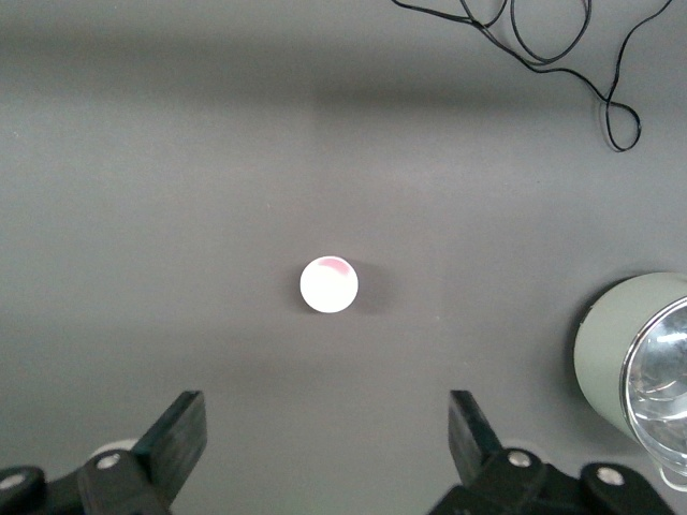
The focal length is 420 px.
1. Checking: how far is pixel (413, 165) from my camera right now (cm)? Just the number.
62.0
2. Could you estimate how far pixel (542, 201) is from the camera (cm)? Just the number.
62.3
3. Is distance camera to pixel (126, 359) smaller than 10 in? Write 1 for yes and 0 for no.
0
